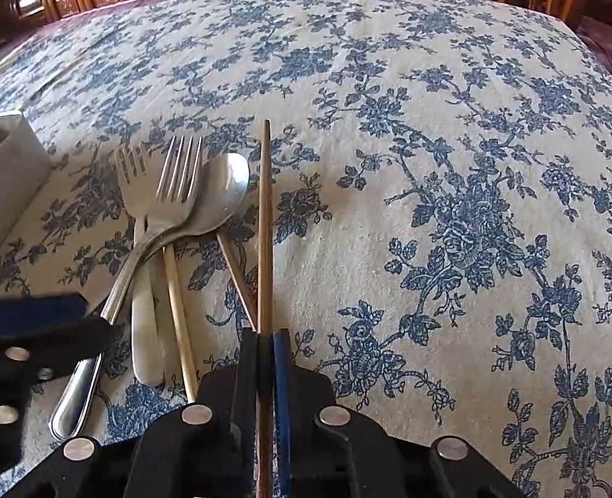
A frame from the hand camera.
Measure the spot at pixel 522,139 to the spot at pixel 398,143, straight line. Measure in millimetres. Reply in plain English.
The spot at pixel 522,139 and the spot at pixel 398,143 sit about 95 millimeters from each other.
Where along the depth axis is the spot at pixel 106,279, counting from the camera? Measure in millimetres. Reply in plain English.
Measured from the camera, the spot at pixel 106,279 is 185 millimeters away.
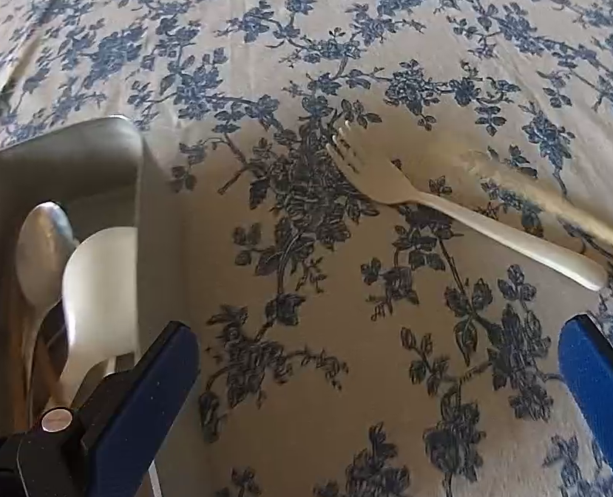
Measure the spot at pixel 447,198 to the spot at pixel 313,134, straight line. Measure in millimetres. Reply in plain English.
The spot at pixel 447,198 and the spot at pixel 313,134 sit about 82 millimeters from each other.
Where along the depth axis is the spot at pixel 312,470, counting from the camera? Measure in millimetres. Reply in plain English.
Measured from the camera, the spot at pixel 312,470 is 166 millimeters away.
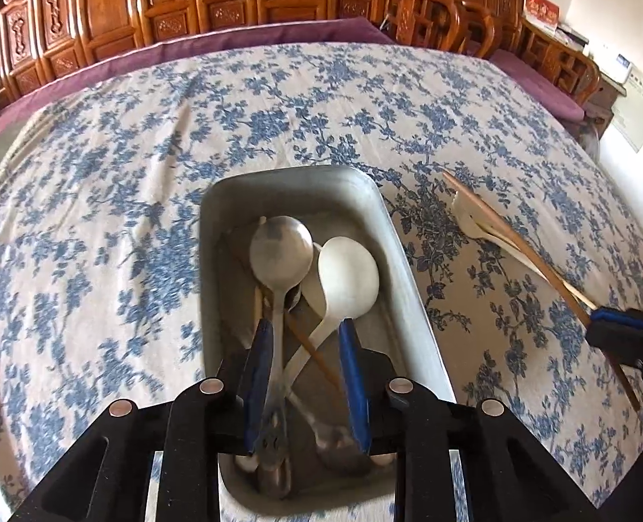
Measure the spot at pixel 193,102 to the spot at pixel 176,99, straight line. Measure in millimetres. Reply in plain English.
The spot at pixel 193,102 and the spot at pixel 176,99 sit about 33 millimeters from each other.
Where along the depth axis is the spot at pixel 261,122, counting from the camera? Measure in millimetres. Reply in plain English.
Measured from the camera, the spot at pixel 261,122 is 325 millimeters away.
